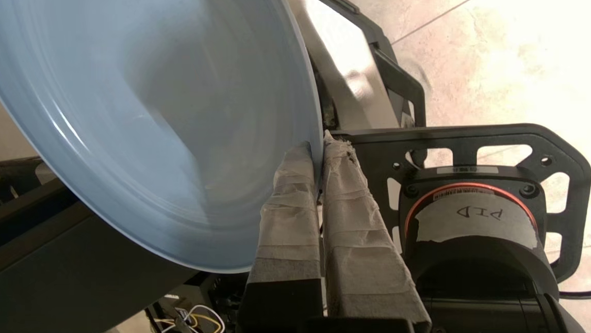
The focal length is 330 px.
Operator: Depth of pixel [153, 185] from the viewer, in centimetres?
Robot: Roughly 22.1cm from the viewpoint.
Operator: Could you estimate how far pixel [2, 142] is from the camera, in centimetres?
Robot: The depth is 135.4cm.
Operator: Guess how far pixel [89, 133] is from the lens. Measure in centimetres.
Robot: I'd estimate 20.9cm.
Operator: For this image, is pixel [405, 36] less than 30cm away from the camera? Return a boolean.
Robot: False
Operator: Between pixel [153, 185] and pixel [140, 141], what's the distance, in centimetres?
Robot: That's roughly 3.0cm.
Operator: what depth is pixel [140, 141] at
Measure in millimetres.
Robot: The depth is 215mm.
